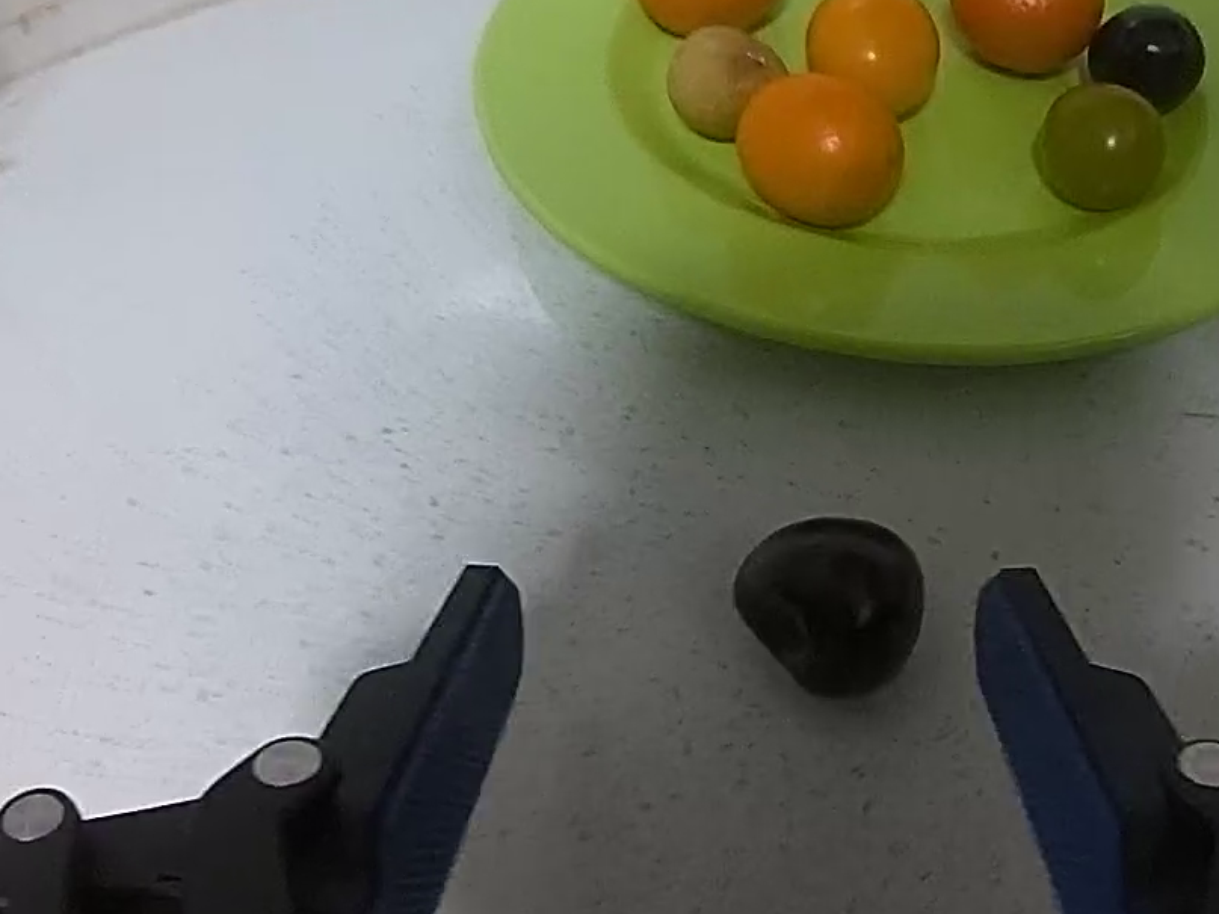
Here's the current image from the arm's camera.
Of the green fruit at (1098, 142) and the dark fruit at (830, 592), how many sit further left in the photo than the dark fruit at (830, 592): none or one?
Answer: none
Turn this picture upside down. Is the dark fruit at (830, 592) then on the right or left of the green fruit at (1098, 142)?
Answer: right
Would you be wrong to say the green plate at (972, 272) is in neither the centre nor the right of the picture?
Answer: yes
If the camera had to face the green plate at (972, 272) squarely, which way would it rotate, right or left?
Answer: right
